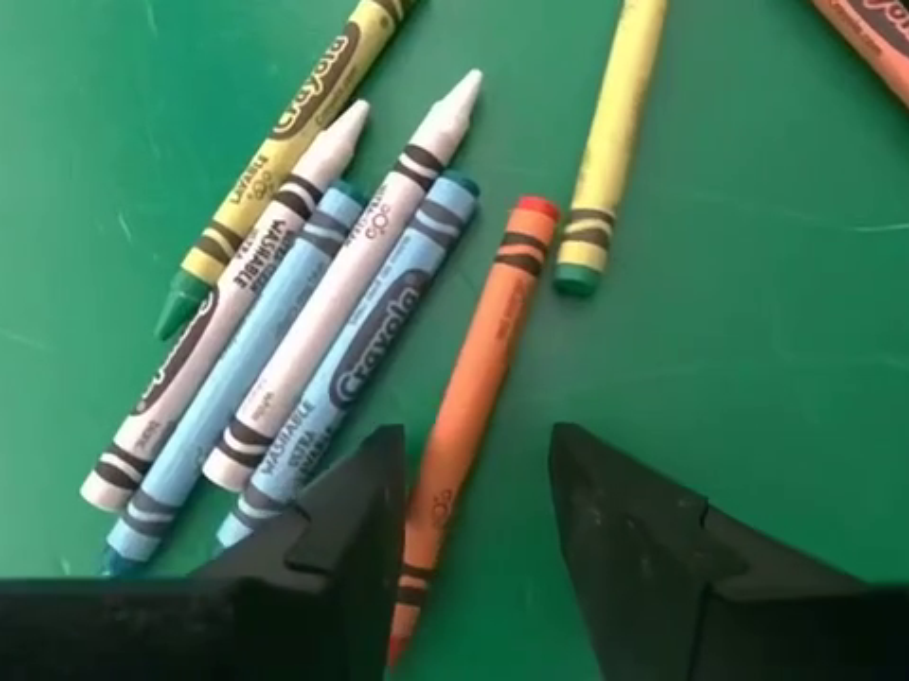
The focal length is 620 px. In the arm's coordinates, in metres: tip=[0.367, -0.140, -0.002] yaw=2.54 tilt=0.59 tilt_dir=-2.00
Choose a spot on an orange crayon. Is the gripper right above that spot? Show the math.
Orange crayon: pixel (478, 379)
Going straight down, the gripper lands at: (482, 453)
Gap right in the image ≈ -0.001 m
Gap up in the image ≈ 0.012 m
Image right, in the arm's axes = (cos(yaw), sin(yaw)) = (cos(2.54), sin(2.54)) = (-0.824, 0.566)
Image up, in the arm's axes = (-sin(yaw), cos(yaw)) = (-0.566, -0.824)
Move = gap right × image right + gap up × image up = -0.001 × (-0.824, 0.566) + 0.012 × (-0.566, -0.824) = (-0.006, -0.010) m
Target = tip + move = (0.367, -0.140) + (-0.006, -0.010) = (0.361, -0.150) m
Distance to move = √((-0.006)² + (-0.010)²) = 0.012 m
Lined up (within 0.02 m)? 0.012 < 0.02, so yes
